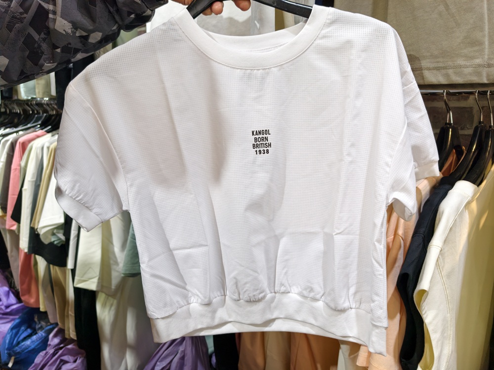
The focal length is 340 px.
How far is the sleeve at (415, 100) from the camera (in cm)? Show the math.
Edges: (396, 33), (419, 180)
Physical size ≈ 24.3 cm
Size in the image = sqrt((419 - 396)^2 + (180 - 33)^2) = 149 px
Depth = focal length * physical size / size in the image = 340 * 24.3 / 149 = 55.4 cm
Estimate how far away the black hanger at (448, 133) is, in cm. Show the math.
Edges: (444, 90), (452, 171)
Physical size ≈ 19.7 cm
Size in the image = sqrt((452 - 444)^2 + (171 - 90)^2) = 81 px
Depth = focal length * physical size / size in the image = 340 * 19.7 / 81 = 82.7 cm
